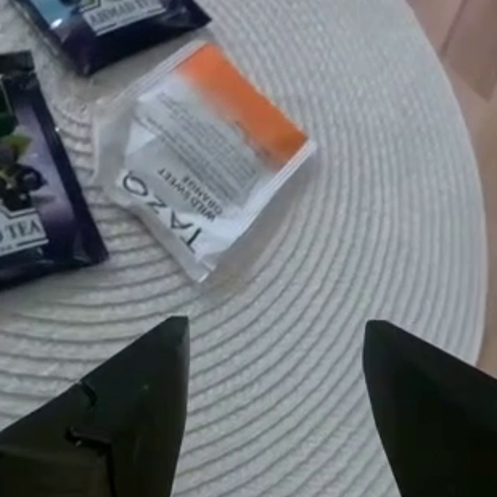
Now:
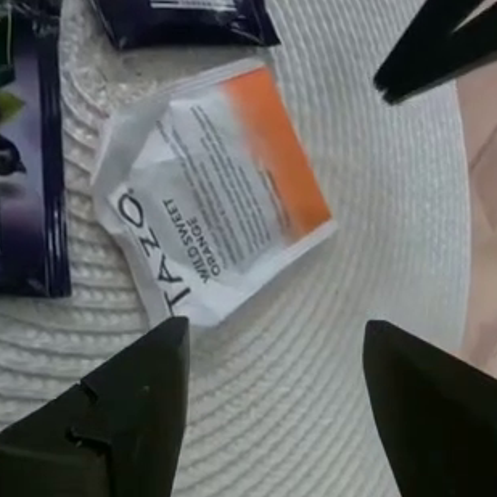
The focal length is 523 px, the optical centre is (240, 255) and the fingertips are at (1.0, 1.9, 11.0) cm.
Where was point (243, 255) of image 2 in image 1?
[236, 191]
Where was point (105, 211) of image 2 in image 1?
[115, 193]
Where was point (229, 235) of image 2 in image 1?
[219, 180]
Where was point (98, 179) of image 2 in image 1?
[100, 171]
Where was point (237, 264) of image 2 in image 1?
[234, 200]
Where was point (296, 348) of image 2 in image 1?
[315, 251]
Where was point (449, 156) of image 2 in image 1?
[413, 53]
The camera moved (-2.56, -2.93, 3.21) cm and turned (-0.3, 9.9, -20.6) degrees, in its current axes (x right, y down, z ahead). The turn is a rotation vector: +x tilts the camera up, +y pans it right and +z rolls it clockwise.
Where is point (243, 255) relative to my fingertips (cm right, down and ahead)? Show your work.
In image 1: (236, 191)
Lens distortion: small
Corrected for the turn = (236, 191) rotated by (0.3, -9.9, 20.6) degrees = (170, 174)
Disparity in y = 174 - 255 = -81 px
Pixels from centre = 174 - 255 = -81 px
Depth = (focal length · move down - pixels from centre · move ahead) / disparity = (523 · (-2.93) - (-81) · 3.21) / (-81) = (-1532.39 - (-260.01)) / (-81) = -1272.38 / (-81) = 15.7 cm
Right of the camera = (x - centre x) · depth / focal length = (243 - 240) · 15.7 / 523 = 0.1 cm
Down from the camera = (y - centre y) · depth / focal length = (255 - 255) · 15.7 / 523 = 0.0 cm
Offset = (right, down, depth) - fingertips = (0.1, 0.0, 15.7) - (1.0, 1.9, 11.0) = (-0.9, -1.9, 4.7) cm
Between the fingers? no
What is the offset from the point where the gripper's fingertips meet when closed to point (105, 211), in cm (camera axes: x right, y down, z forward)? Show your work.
In image 1: (115, 193)
Lens distortion: small
Corrected for the turn = (115, 193) rotated by (0.3, -9.9, 20.6) degrees = (49, 128)
Disparity in y = 128 - 211 = -83 px
Pixels from centre = 128 - 255 = -127 px
Depth = (focal length · move down - pixels from centre · move ahead) / disparity = (523 · (-2.93) - (-127) · 3.21) / (-83) = (-1532.39 - (-407.67)) / (-83) = -1124.72 / (-83) = 13.6 cm
Right of the camera = (x - centre x) · depth / focal length = (105 - 240) · 13.6 / 523 = -3.5 cm
Down from the camera = (y - centre y) · depth / focal length = (211 - 255) · 13.6 / 523 = -1.1 cm
Offset = (right, down, depth) - fingertips = (-3.5, -1.1, 13.6) - (1.0, 1.9, 11.0) = (-4.5, -3.0, 2.6) cm
Between the fingers? no
